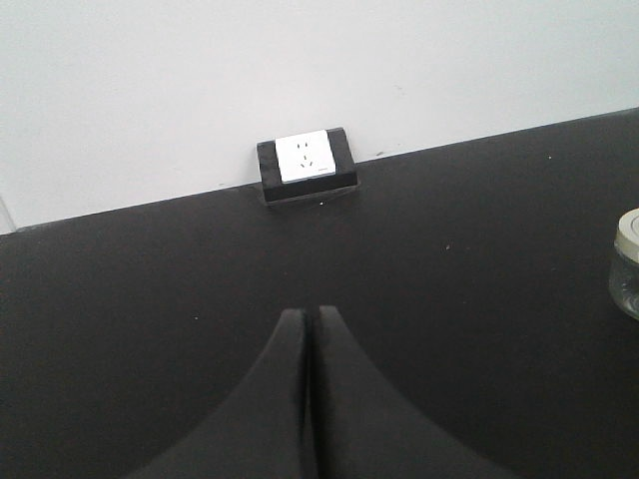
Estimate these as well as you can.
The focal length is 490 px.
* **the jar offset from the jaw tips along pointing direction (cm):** 25.5
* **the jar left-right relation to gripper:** right
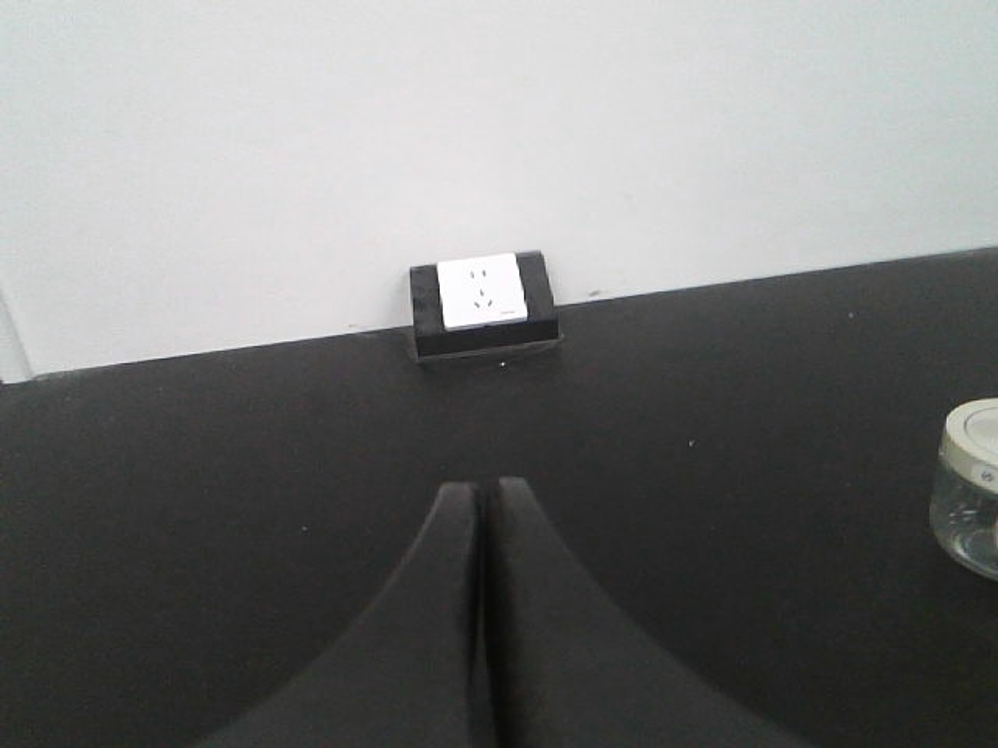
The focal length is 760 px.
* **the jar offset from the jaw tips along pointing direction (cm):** 24.6
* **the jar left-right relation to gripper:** right
